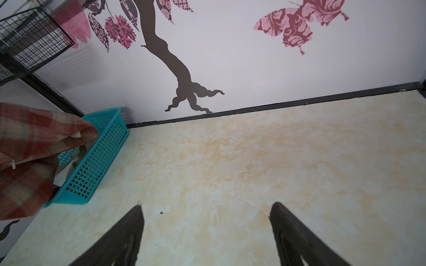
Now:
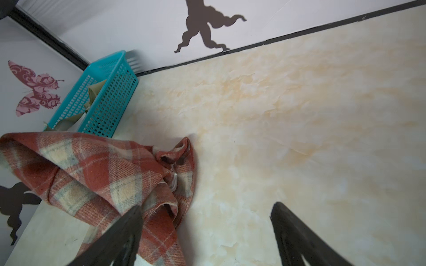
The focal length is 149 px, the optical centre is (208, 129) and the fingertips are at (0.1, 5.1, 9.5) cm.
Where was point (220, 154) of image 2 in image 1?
[200, 213]
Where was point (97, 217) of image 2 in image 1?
out of view
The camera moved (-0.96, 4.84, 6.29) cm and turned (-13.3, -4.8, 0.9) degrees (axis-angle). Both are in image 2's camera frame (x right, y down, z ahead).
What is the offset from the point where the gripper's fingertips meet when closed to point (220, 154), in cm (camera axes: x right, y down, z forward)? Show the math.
Same point in image 1: (200, 213)
Lens distortion: small, but non-square pixels can throw off triangulation
Depth by eye ≈ 31.0 cm
Right of the camera ≈ 2.4 cm
Down from the camera ≈ 4.8 cm
From the fingertips = (right, down, depth) - fingertips = (2.4, 4.8, 31.0) - (0.1, 5.1, 9.5) = (2.3, -0.3, 21.5) cm
Between the fingers? no
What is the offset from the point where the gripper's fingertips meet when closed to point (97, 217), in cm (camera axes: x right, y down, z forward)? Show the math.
Same point in image 1: out of view, so can't triangulate
Depth by eye ≈ 24.2 cm
Right of the camera ≈ -18.0 cm
Down from the camera ≈ 13.5 cm
From the fingertips = (right, down, depth) - fingertips = (-18.0, 13.5, 24.2) - (0.1, 5.1, 9.5) = (-18.1, 8.4, 14.7) cm
Between the fingers? no
